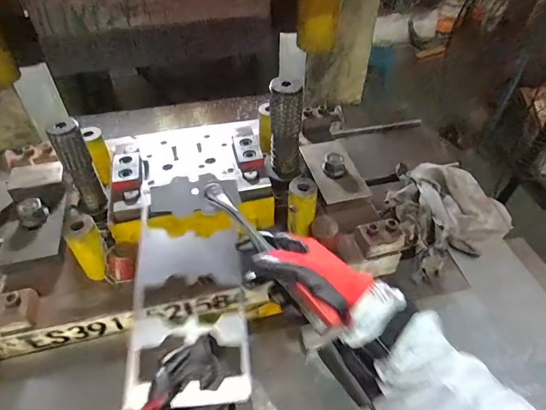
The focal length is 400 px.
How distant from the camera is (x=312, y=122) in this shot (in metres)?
0.772

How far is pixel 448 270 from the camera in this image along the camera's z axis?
73.3 centimetres

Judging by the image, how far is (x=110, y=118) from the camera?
1448 millimetres

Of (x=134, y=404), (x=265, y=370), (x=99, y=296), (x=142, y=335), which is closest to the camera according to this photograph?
(x=134, y=404)

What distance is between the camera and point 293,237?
444 mm

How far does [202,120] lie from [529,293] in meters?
1.099

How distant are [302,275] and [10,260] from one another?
44.2 centimetres

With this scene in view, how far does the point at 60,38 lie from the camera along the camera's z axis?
1.205 ft

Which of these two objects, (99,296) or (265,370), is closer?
(99,296)

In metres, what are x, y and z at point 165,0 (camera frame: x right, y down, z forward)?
(-0.100, -0.191, 0.369)

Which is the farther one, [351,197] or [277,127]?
[351,197]

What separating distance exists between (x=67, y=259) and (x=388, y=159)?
77.9 centimetres

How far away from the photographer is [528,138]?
7.418ft

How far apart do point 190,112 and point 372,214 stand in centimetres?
101.2

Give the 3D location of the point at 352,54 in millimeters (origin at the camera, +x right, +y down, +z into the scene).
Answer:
(208, -392, 1033)

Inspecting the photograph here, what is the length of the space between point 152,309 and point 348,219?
325 mm

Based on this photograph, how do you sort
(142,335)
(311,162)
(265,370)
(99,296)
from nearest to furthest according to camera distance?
(142,335)
(99,296)
(265,370)
(311,162)

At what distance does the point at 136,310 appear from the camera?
17.22 inches

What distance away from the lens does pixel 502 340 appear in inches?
25.38

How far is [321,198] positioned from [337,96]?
527 millimetres

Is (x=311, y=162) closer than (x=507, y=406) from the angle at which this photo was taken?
No

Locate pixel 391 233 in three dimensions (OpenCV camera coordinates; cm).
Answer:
(17.4, 4.1, 58.0)

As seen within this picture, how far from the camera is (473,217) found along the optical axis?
2.578 ft
